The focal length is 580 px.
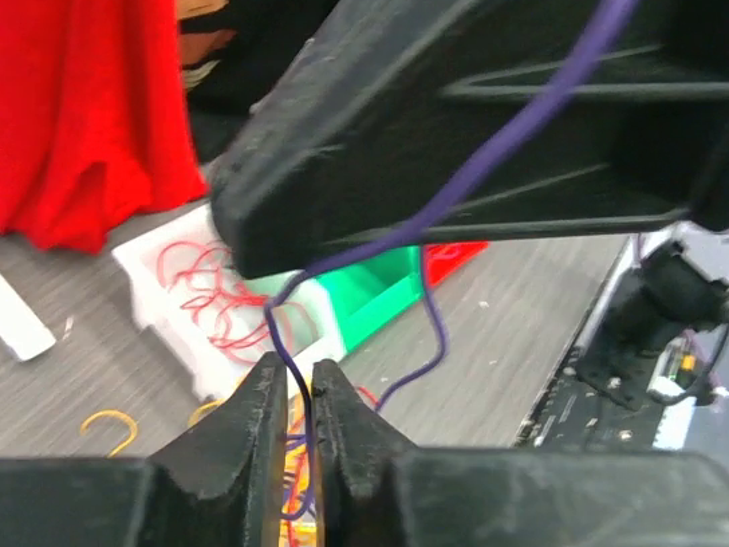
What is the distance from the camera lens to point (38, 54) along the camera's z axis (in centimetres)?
36.5

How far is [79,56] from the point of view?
36.6cm

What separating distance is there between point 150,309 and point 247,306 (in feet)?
0.334

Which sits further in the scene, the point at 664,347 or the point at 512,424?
the point at 664,347

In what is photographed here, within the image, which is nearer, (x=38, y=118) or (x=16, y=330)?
(x=38, y=118)

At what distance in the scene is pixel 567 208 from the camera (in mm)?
101

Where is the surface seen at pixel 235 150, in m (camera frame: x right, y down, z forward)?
(-0.018, -0.017, 0.080)

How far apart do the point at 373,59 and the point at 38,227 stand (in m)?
0.491

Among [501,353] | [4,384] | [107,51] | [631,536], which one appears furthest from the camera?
[501,353]

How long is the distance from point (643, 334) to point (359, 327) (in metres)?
0.310

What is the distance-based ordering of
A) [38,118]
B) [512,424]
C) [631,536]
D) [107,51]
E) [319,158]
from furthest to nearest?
1. [512,424]
2. [38,118]
3. [107,51]
4. [319,158]
5. [631,536]

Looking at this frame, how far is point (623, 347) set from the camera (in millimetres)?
644

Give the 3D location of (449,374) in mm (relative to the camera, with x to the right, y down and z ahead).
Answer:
(82, 99, 576)

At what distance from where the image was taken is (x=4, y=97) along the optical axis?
387 millimetres

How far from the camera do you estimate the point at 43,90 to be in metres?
0.386

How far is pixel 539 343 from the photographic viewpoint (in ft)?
2.070

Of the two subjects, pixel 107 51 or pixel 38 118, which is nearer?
pixel 107 51

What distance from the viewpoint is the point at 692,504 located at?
0.035 metres

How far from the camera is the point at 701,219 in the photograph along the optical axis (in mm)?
108

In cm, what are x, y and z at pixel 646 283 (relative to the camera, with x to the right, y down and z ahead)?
(27.7, 1.1, 60.1)

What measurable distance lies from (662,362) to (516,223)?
635 millimetres

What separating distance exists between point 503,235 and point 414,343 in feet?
1.632
